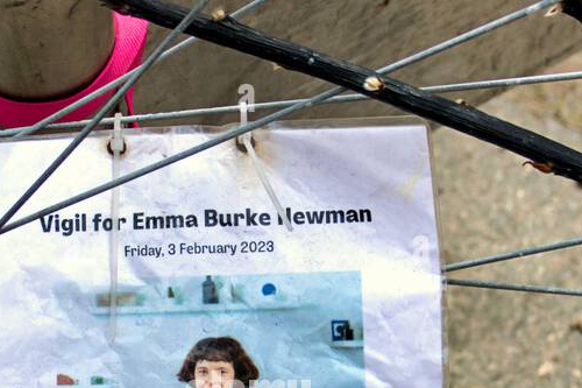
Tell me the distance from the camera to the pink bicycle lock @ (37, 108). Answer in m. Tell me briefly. Depth: 1.006 meters.
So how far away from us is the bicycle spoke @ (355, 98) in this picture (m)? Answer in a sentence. Its depth is about 0.923 meters.
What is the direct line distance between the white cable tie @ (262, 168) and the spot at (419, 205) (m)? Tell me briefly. Best guess: 0.069 meters.
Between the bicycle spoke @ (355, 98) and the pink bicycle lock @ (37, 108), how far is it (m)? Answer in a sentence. That's roughly 0.167 meters.
